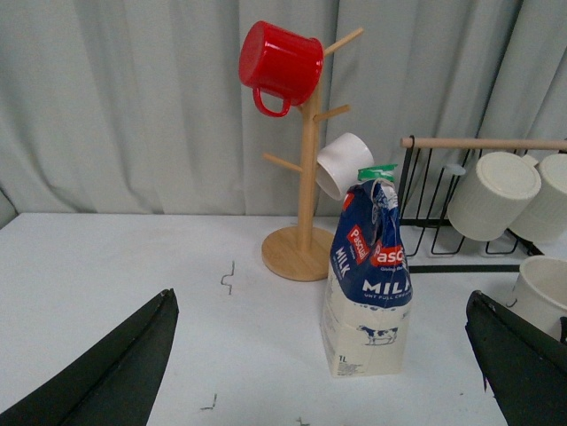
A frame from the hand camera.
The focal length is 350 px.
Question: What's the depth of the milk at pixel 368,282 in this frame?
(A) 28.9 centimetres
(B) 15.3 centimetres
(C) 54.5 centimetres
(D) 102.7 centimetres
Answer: (A)

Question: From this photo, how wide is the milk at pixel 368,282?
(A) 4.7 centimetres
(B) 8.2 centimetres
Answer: (B)

